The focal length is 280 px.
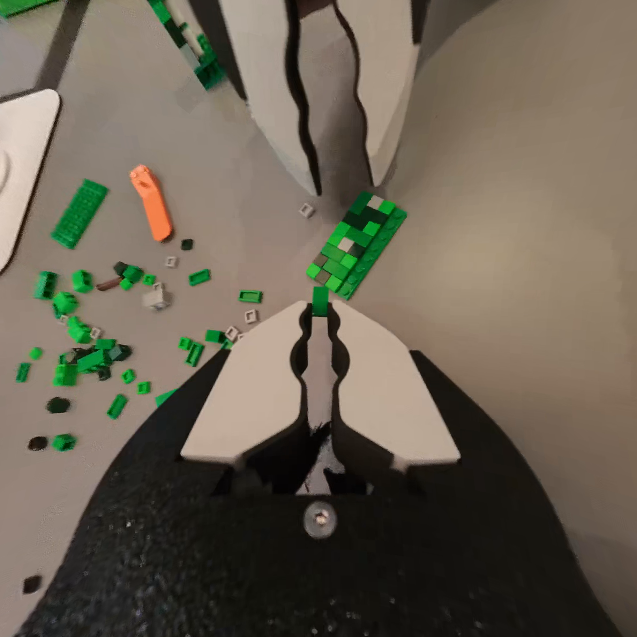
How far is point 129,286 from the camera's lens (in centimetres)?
22.1

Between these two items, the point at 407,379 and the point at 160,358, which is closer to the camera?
the point at 407,379

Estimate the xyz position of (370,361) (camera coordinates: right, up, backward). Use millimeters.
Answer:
(17, -14, -91)

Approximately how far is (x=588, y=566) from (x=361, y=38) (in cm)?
23.5

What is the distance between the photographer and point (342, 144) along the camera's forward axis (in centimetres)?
20.0

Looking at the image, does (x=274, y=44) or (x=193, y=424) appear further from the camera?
(x=274, y=44)

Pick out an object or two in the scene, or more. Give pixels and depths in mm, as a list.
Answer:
- bare green plate (79, 213): 256 mm
- orange brick separator (150, 203): 231 mm
- small green tile (321, 300): 139 mm
- partly built green model (196, 47): 231 mm

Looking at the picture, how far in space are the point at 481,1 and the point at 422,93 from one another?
75 mm

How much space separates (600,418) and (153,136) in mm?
372

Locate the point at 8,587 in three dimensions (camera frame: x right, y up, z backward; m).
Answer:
(-0.212, -0.185, -0.187)

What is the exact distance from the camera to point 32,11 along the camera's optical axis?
1.268 feet

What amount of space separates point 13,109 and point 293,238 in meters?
0.412

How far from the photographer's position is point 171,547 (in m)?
0.045

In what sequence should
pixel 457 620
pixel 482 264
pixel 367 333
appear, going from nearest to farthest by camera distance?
1. pixel 457 620
2. pixel 367 333
3. pixel 482 264

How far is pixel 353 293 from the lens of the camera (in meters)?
0.172

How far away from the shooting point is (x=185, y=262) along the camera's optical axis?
0.702 ft

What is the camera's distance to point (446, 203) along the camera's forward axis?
0.170 metres

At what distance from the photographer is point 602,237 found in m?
0.143
